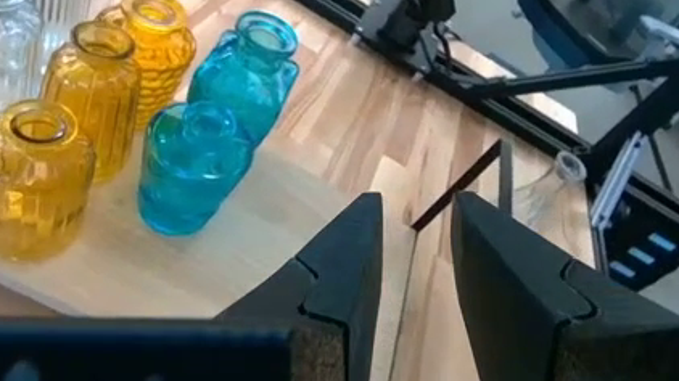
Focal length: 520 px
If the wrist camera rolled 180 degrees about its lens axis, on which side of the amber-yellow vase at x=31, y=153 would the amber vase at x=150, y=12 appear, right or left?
Left.
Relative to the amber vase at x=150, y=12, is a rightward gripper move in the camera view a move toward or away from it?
Away from.
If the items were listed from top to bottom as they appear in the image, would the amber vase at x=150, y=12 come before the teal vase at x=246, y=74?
Yes.
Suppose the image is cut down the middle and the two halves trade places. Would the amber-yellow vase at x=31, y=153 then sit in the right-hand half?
Yes.
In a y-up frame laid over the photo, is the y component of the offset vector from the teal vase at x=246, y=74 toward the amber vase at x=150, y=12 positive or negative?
Positive.
